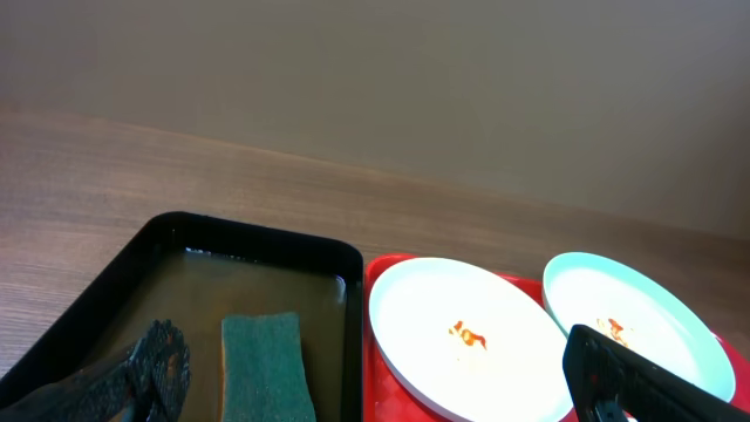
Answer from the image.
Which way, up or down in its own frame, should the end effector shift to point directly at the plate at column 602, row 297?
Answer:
down
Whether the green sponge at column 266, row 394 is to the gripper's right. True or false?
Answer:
False.
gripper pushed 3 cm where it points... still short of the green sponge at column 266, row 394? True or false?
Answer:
True.
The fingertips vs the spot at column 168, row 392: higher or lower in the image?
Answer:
Higher.
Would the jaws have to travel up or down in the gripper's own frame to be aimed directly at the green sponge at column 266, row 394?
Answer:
down
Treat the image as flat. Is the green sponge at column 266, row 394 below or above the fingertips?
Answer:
Below.
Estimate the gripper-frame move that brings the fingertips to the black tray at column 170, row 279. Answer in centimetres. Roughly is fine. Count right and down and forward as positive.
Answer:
-17, +12, +19
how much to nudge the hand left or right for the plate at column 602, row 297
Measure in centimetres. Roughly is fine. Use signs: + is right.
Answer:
+26
